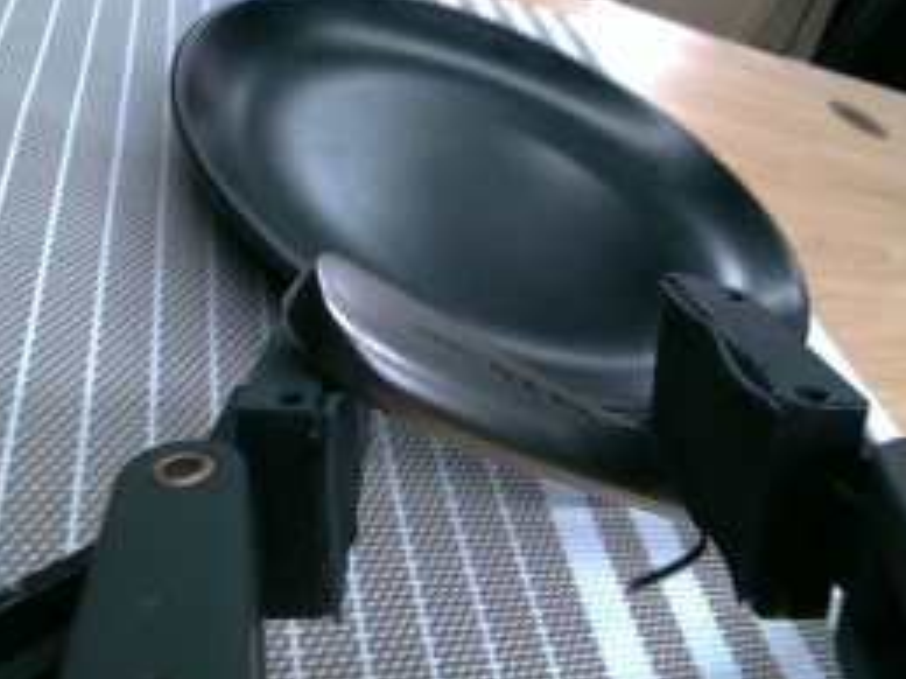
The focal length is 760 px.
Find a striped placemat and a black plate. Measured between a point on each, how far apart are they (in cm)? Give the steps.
Striped placemat: at (47, 309), depth: about 17.0 cm
Black plate: at (407, 141), depth: about 26.8 cm
Gap across the image: about 9.5 cm
Depth gap = 26.8 - 17.0 = 9.8 cm
Total distance = sqrt(gap across the image^2 + depth gap^2) = sqrt(9.5^2 + 9.8^2) = 13.6 cm
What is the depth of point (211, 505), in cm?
6.4
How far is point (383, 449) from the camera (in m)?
0.17
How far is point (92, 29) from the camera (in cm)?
26.1
